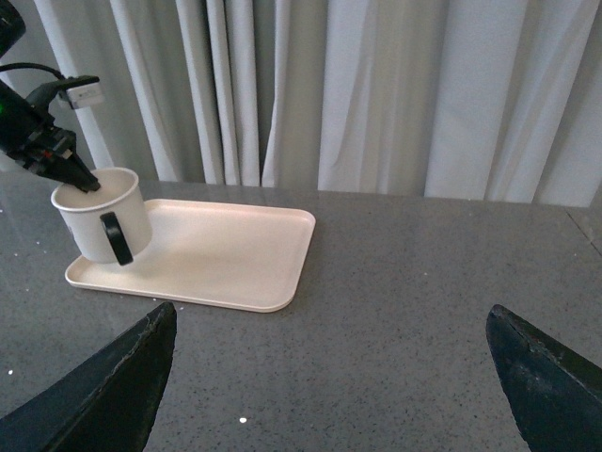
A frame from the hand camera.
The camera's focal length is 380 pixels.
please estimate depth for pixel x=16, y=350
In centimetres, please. 39.7 centimetres
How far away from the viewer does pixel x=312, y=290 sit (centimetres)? 46.8 centimetres
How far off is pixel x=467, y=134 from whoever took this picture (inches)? 22.5 inches
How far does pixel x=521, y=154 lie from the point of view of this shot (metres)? 0.580 metres
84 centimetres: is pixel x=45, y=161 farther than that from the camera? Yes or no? no
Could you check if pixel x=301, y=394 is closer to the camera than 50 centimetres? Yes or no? yes
